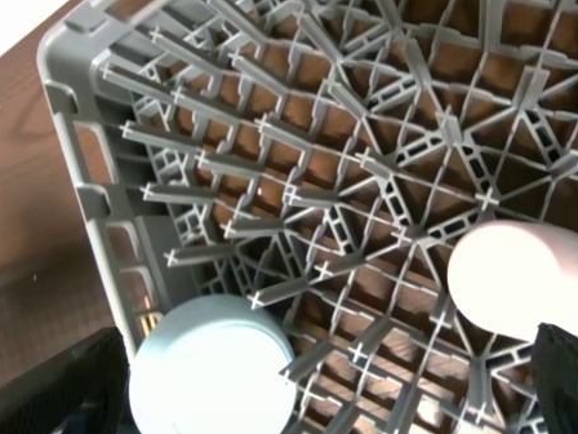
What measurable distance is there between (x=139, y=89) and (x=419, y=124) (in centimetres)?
24.2

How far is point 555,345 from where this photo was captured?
78mm

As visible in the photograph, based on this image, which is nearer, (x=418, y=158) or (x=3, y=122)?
(x=418, y=158)

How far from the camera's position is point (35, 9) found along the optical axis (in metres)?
0.49

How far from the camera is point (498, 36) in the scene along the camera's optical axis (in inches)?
10.62

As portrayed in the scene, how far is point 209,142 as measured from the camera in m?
0.41

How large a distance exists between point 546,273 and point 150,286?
290mm

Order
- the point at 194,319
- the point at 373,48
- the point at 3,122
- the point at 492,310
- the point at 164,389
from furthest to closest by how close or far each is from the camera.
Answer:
the point at 3,122
the point at 373,48
the point at 194,319
the point at 164,389
the point at 492,310

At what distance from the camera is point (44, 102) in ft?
1.67

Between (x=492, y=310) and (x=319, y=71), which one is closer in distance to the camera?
(x=492, y=310)

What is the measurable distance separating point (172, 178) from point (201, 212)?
53 mm

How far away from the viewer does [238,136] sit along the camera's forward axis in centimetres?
39.2

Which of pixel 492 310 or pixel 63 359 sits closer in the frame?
pixel 63 359

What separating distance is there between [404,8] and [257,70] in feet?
0.43

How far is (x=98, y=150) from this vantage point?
0.42 meters

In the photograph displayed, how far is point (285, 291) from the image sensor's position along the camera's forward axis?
0.31 metres

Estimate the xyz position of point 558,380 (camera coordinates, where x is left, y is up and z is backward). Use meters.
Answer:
(-0.053, -0.032, -0.077)

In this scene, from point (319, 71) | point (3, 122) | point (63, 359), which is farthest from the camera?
point (3, 122)

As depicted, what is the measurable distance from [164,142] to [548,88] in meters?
0.30

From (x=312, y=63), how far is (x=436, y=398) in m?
0.29

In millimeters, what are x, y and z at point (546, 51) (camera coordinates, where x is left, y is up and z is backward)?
(-177, 114, -267)

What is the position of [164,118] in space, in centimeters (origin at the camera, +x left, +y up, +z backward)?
(11.9, 9.6, -41.6)

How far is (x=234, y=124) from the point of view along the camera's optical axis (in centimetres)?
38.1
